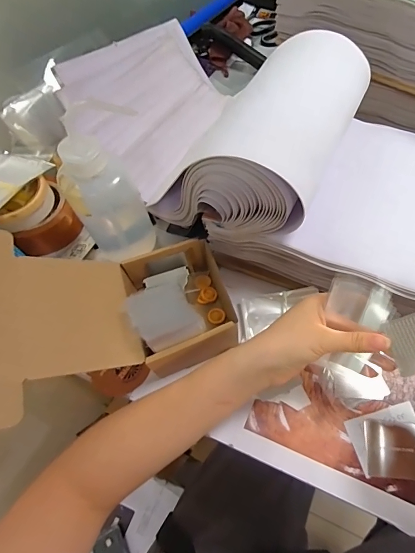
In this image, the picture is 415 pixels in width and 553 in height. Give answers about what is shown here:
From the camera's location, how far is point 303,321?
31.9 cm

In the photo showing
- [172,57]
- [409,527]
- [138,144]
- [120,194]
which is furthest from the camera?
[172,57]

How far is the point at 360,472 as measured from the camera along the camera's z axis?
1.106ft

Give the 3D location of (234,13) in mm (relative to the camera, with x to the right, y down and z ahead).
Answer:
(65, -570, 748)

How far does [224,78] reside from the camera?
2.352 ft

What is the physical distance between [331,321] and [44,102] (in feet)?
1.583

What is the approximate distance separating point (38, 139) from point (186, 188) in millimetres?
260

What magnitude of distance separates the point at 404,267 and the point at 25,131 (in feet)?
1.750

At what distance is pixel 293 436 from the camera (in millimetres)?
361

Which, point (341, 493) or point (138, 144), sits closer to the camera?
point (341, 493)

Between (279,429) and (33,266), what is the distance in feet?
0.980

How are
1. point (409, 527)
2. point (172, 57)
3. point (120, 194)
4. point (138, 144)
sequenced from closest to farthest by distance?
point (409, 527), point (120, 194), point (138, 144), point (172, 57)

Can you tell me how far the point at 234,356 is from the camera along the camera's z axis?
1.073 ft

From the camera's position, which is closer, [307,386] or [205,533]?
[307,386]

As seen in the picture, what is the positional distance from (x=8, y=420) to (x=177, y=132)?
1.461 feet

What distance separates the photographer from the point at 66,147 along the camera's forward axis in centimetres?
37.1

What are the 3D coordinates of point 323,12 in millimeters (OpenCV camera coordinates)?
(169, -380, 475)

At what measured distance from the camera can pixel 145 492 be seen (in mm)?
829

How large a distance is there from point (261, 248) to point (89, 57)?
1.123ft

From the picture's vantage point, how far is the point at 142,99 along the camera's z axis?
0.561 meters

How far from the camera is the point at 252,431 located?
14.62 inches

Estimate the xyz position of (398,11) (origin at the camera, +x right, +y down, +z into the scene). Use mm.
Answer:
(246, -343, 412)
